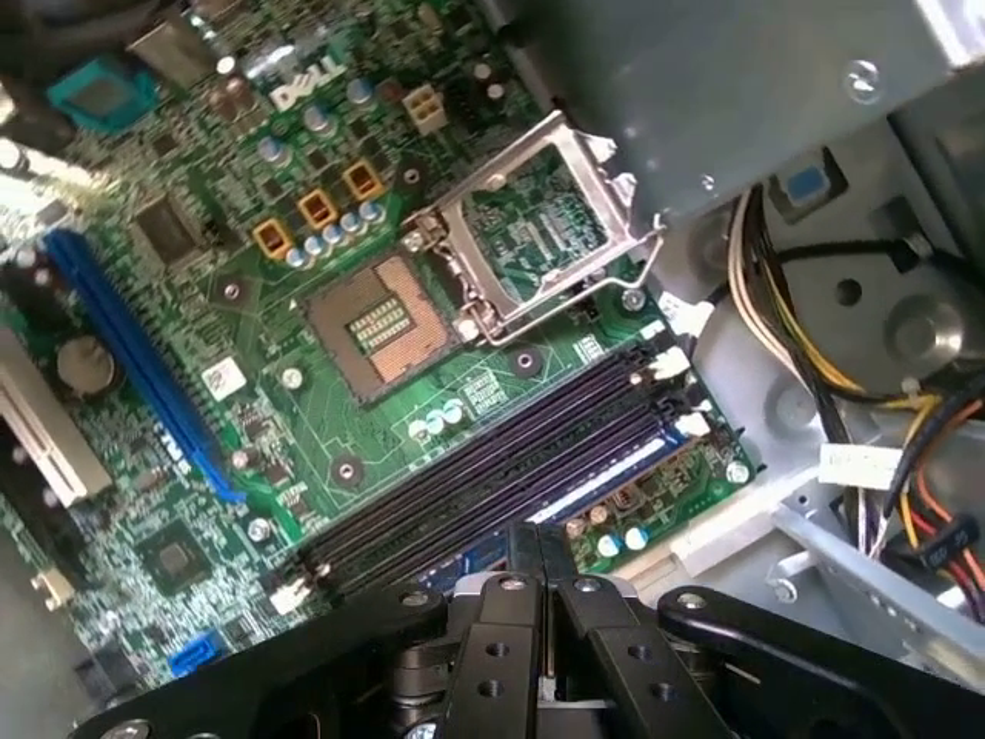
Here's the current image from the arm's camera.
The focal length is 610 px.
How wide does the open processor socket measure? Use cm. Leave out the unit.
3.9
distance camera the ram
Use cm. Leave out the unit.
19.4
